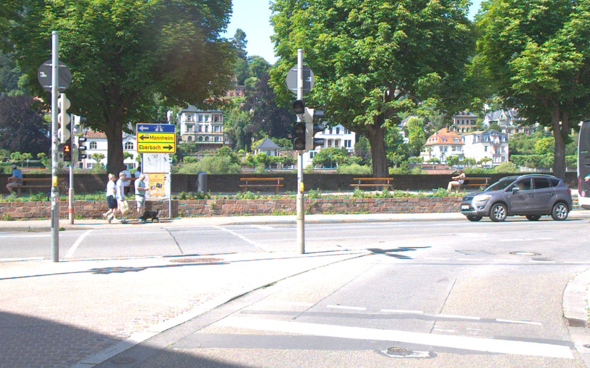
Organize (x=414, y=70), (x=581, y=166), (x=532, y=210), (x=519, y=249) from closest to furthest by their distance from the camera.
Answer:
(x=519, y=249), (x=581, y=166), (x=532, y=210), (x=414, y=70)

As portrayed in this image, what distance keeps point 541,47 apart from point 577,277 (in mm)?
28161

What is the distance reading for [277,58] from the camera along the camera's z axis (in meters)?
39.0

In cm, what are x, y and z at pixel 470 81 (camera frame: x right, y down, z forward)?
(949, -528, 3488)

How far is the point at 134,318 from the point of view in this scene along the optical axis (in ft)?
23.6

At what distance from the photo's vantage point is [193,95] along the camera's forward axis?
28717 mm

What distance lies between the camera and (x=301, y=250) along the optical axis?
13.5m

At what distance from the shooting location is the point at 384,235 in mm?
18119

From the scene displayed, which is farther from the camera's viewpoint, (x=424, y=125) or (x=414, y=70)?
(x=414, y=70)

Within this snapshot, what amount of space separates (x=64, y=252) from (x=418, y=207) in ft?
58.6

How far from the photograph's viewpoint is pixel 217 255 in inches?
549

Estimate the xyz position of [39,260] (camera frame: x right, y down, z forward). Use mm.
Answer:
(-5183, 1488, 13257)

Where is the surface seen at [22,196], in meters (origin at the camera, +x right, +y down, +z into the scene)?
(-11.24, 0.51, 26.93)

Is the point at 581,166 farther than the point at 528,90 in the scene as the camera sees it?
No

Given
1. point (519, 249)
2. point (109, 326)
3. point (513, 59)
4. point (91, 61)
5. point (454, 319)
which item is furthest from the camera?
point (513, 59)

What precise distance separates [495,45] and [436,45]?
443 cm

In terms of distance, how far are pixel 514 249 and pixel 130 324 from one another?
10.7m

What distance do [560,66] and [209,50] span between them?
19.3 metres

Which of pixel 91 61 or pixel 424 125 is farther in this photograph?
pixel 424 125

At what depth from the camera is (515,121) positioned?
45382 millimetres

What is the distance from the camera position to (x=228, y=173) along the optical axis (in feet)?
119

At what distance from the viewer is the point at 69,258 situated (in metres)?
13.5

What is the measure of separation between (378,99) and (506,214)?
11.1 metres
